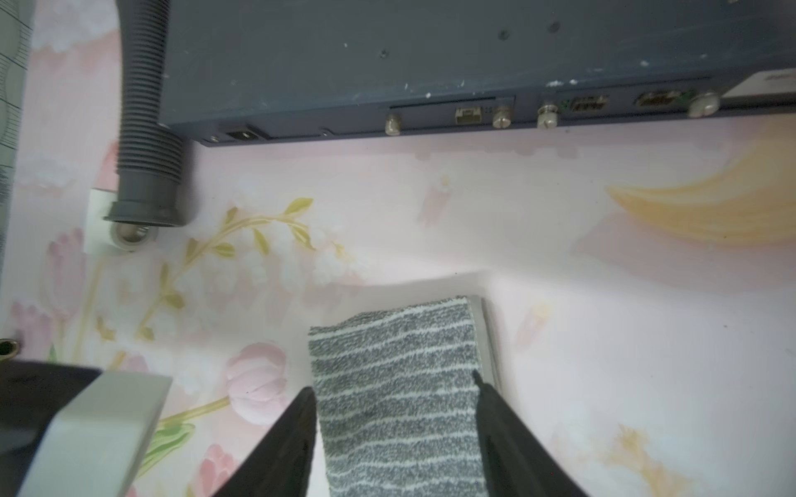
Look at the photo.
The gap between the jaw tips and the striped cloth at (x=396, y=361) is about 9.9 cm.
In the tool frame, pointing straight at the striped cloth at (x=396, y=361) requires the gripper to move down.
